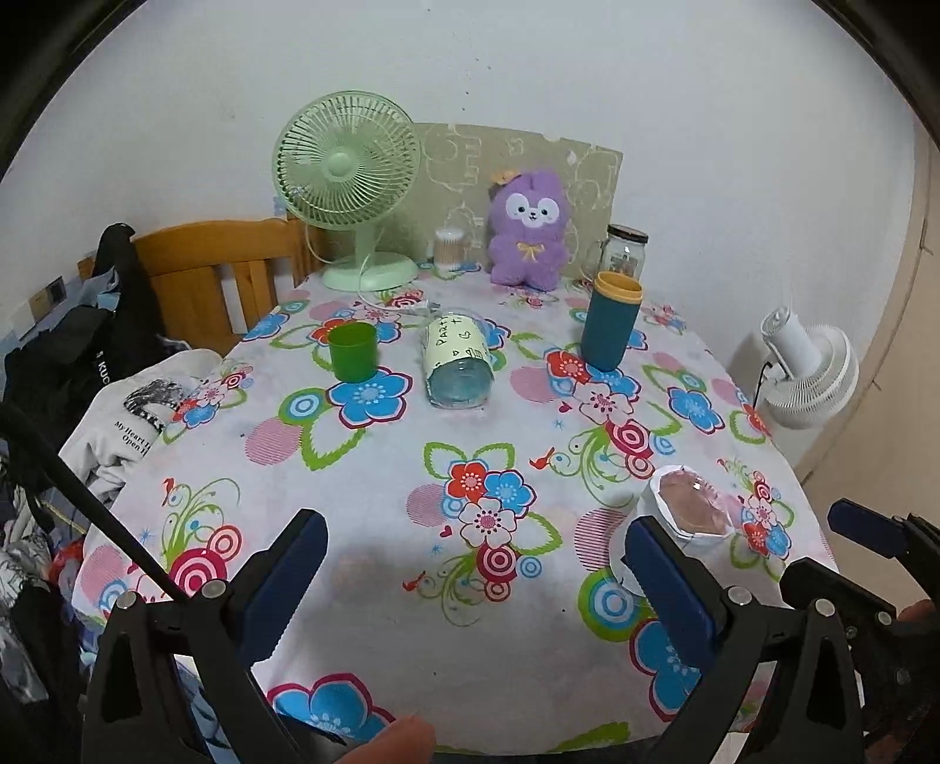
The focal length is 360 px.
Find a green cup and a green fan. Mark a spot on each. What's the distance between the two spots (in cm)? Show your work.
Green cup: pixel (353, 351), depth ≈ 33.8 cm
Green fan: pixel (347, 183), depth ≈ 39.8 cm
Difference in the image plane ≈ 25.6 cm
Depth difference = 39.8 - 33.8 = 6.0 cm
Straight-line distance = √(difference in the image plane² + depth difference²) = √(25.6² + 6.0²) = 26.3 cm
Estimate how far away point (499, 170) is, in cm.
56.2
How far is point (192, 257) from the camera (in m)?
0.606
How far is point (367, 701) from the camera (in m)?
0.145
